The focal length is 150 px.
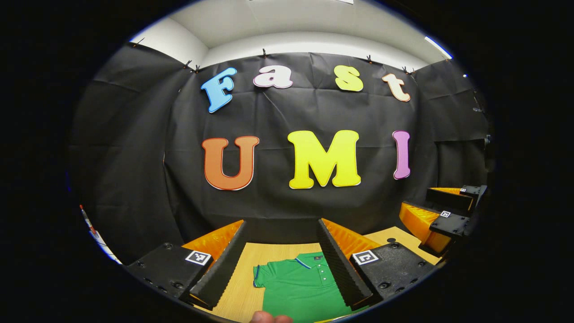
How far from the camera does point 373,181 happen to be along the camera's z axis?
60.9 cm

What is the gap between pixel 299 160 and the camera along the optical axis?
24.71 inches

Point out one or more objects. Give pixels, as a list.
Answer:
- green polo shirt (301, 286)
- wooden table (244, 286)

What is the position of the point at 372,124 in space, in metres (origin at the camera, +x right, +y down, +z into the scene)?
(0.466, -0.242, 0.633)

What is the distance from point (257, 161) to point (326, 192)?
1.148ft

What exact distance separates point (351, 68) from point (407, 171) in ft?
2.56

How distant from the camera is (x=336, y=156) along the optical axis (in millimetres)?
622

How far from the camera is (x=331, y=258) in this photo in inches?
3.28

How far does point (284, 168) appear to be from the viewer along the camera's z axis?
63.1cm

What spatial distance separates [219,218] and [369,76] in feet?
4.28

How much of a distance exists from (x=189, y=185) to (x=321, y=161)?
0.67 meters

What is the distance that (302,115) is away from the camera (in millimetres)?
637

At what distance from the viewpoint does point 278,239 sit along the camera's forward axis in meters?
0.62

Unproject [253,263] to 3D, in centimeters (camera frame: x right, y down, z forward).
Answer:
(-13.0, 46.1, 44.5)

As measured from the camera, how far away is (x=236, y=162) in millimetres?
637

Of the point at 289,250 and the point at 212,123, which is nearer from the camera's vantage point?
the point at 289,250
